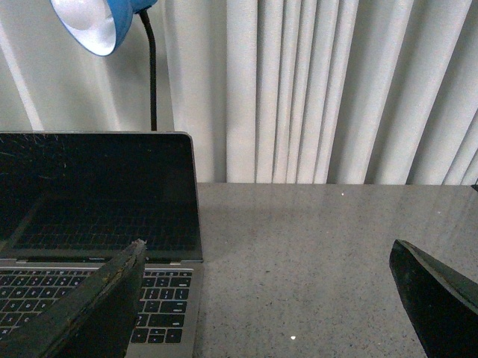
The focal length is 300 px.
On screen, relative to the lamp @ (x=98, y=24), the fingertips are lower.
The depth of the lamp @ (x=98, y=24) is 13.7 inches.
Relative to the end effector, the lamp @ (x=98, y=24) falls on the left.
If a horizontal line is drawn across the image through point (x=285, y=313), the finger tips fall above it.
